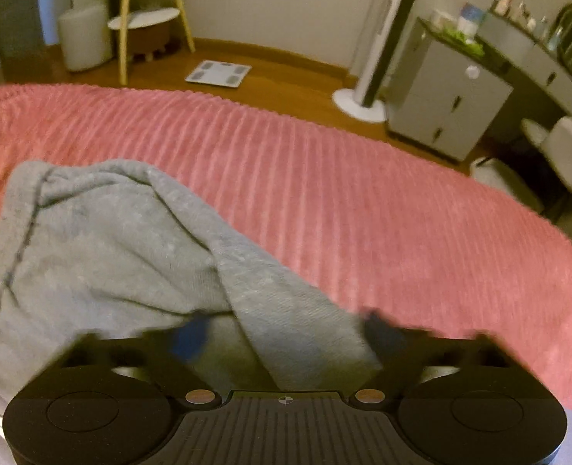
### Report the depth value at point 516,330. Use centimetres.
approx. 20.0 centimetres

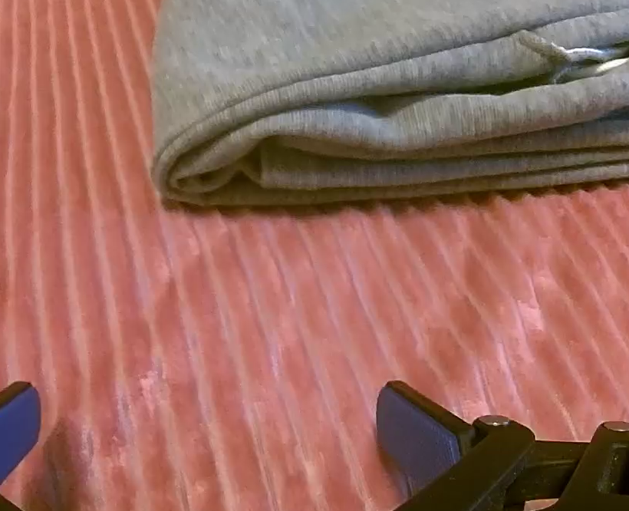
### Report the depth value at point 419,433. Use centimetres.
approx. 11.5 centimetres

